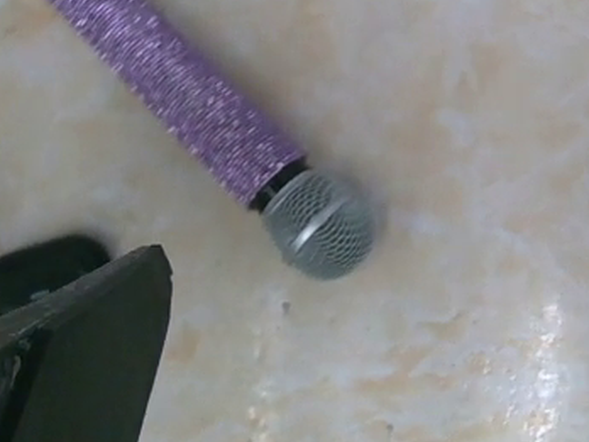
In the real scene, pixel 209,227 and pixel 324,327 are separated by 0.08 metres, point to point.
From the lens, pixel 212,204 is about 0.41 metres away.
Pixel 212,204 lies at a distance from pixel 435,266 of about 0.13 metres.
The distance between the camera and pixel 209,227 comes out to 0.41 metres.
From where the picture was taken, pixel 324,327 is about 0.40 metres away.
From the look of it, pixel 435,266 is 0.39 metres from the camera.
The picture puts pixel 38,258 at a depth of 0.40 metres.
